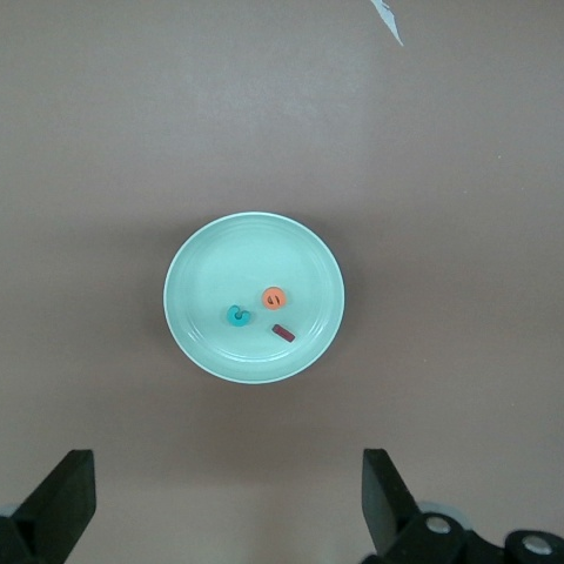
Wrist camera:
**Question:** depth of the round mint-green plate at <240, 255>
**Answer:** Roughly 50.5 centimetres

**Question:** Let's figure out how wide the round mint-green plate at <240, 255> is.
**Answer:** Roughly 19.7 centimetres

